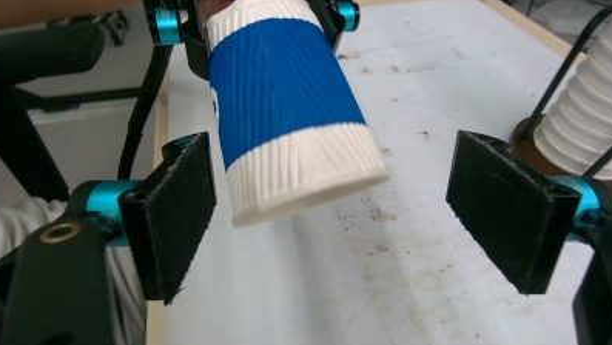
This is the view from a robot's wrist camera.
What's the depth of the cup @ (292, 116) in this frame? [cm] 11.4cm
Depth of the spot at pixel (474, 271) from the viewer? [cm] 24.6cm
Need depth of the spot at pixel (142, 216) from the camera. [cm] 6.9cm
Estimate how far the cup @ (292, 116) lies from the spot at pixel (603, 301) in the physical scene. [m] 0.090m
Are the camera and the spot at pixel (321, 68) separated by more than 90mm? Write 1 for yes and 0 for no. 1
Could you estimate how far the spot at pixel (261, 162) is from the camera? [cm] 11.3cm
